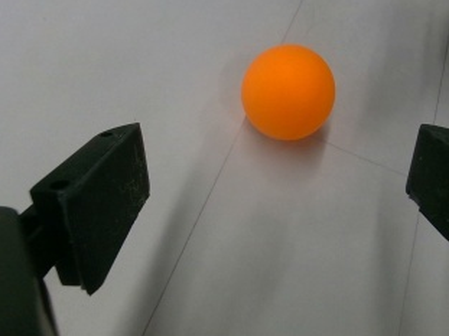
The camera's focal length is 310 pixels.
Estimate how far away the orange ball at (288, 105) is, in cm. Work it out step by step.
Actual span ≈ 3.8 cm
Edges: (288, 45), (288, 139)
Span in pixels = 139 - 45 = 94 px
Distance from the camera = focal length × actual span / span in pixels = 310 × 3.8 / 94 = 12.5 cm
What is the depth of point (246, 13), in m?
0.180
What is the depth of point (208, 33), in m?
0.171
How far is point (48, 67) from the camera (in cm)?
14.8
